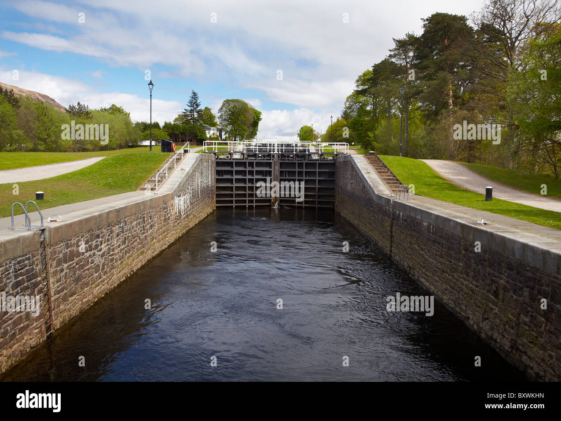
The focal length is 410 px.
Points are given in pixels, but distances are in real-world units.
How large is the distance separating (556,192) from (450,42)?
28.2m

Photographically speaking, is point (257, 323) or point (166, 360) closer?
point (166, 360)

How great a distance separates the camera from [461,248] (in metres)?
9.02

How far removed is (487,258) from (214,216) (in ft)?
63.8

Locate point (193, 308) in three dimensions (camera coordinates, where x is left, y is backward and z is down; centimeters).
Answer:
(210, -987, 239)

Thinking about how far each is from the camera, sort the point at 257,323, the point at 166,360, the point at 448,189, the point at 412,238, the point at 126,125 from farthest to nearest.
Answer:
the point at 126,125, the point at 448,189, the point at 412,238, the point at 257,323, the point at 166,360

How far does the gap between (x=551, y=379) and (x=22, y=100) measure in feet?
239

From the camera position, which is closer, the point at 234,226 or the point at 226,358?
the point at 226,358

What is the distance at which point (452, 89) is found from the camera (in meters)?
37.9

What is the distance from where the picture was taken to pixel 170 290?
1116cm

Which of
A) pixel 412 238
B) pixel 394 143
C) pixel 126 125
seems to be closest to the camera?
pixel 412 238

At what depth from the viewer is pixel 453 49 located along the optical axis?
36.9 meters

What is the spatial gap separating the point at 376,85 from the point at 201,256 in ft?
157

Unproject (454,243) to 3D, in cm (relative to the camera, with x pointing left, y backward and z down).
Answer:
(-403, -943, 76)

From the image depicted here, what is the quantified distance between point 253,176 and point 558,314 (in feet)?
80.8

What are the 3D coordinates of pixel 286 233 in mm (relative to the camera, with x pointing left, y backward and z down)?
(-298, -19703, 1120)

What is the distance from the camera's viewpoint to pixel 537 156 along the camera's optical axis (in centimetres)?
2227

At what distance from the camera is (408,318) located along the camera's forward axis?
9463mm

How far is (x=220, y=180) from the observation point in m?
29.9

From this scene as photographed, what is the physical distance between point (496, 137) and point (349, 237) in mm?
15403

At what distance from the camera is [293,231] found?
800 inches

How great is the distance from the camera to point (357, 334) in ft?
28.0

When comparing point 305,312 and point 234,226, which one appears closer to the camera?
point 305,312
